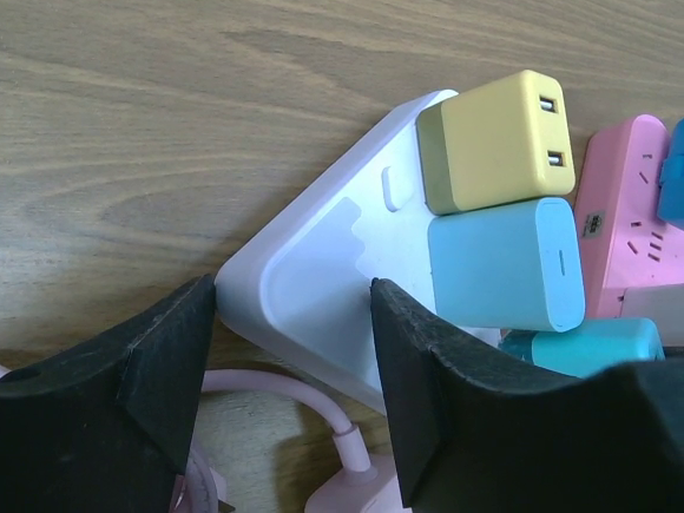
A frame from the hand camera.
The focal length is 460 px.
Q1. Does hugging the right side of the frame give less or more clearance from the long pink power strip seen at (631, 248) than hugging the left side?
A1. Less

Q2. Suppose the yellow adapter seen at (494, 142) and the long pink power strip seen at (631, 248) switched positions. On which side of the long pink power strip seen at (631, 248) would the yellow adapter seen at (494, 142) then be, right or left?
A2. Right

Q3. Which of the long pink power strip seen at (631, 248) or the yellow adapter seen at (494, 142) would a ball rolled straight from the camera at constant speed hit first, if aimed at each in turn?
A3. The yellow adapter

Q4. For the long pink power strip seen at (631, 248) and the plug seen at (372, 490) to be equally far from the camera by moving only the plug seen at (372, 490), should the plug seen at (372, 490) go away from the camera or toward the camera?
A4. Away from the camera

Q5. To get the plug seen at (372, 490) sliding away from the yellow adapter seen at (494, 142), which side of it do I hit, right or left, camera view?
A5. Right

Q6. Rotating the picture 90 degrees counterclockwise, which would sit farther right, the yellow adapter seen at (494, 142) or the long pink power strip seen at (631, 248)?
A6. The long pink power strip

